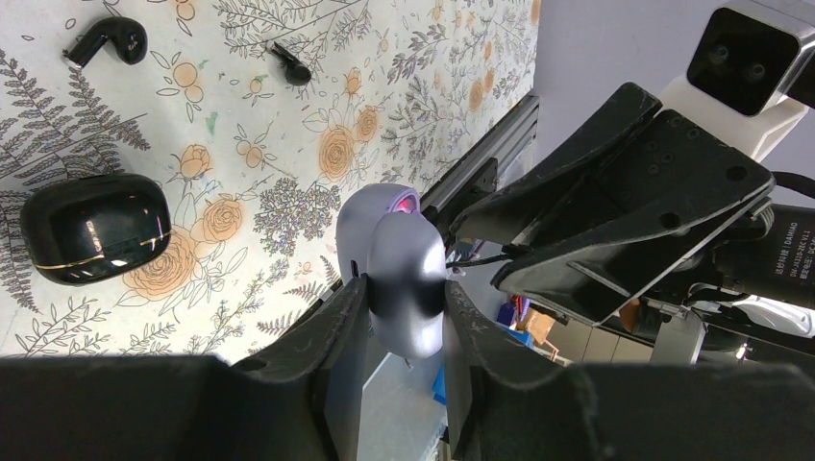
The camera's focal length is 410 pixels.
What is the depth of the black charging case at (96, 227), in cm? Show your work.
Real size ≈ 4.3 cm
Opposite edges: (87, 179), (106, 278)
Size in pixels = √((106 - 87)² + (278 - 179)²) = 101 px
Depth = focal length · real size / size in pixels = 410 · 4.3 / 101 = 17.5 cm
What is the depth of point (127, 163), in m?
0.193
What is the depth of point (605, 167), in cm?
21.6
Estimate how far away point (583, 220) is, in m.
0.221
